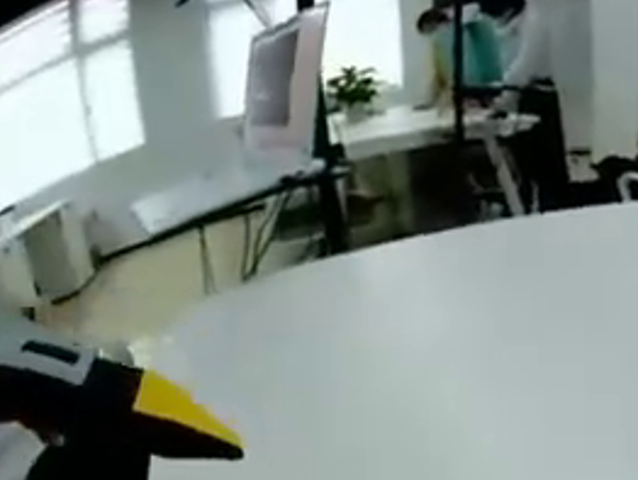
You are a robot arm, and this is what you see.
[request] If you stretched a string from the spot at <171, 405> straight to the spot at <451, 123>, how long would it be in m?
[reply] 2.02
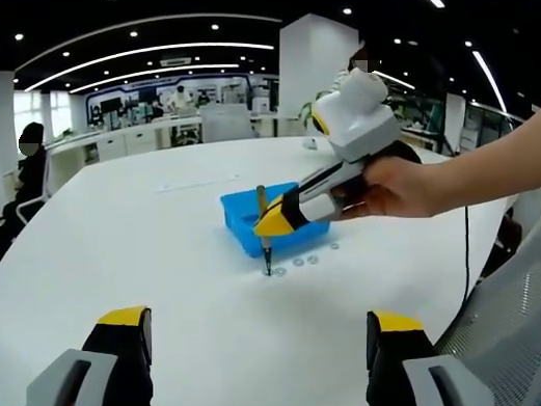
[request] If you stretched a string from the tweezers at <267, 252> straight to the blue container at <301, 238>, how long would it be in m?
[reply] 0.10
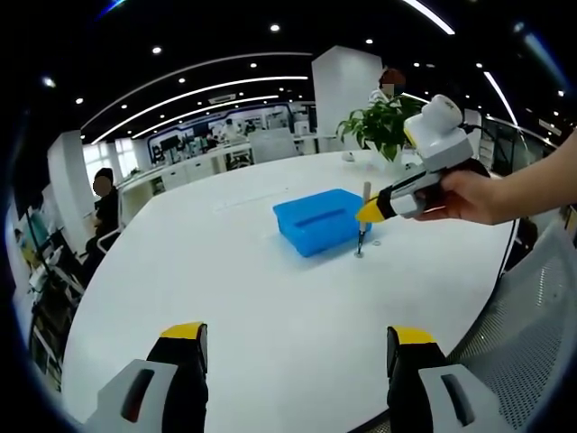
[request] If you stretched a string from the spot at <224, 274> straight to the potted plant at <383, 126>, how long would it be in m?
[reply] 0.71
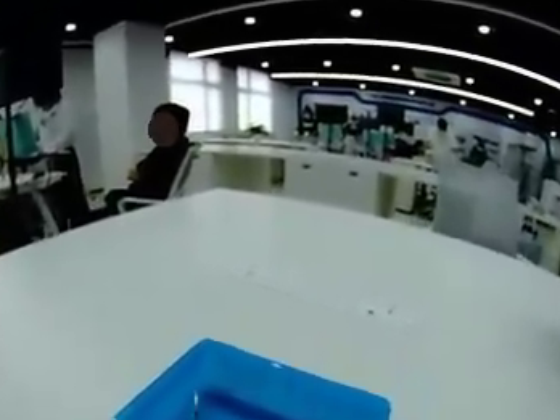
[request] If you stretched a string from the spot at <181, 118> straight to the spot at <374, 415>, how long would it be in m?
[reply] 1.85
